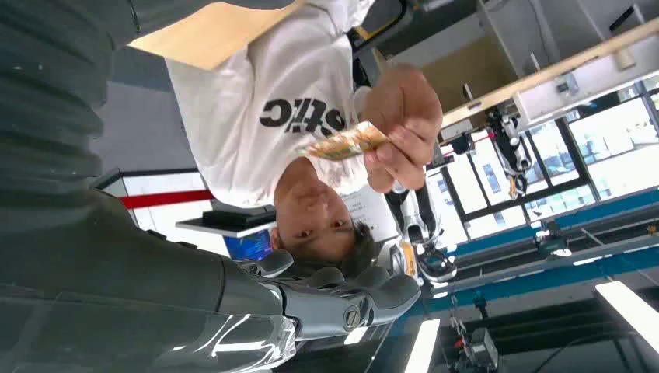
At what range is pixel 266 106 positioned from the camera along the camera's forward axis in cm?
65.4

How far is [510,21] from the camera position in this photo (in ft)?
8.243

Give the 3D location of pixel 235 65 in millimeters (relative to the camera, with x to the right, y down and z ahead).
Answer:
(-175, -238, 635)

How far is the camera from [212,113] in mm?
641

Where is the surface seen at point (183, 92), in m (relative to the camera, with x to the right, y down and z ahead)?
(-0.280, -0.189, 0.644)

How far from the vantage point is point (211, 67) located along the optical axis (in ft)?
2.044

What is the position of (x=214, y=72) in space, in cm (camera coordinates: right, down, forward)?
(-21.5, -22.3, 63.1)

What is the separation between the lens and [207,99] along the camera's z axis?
25.12 inches

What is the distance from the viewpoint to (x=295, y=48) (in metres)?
0.649

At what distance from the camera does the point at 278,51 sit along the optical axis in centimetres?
64.2

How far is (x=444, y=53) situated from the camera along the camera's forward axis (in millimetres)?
2723

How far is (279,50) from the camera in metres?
0.642
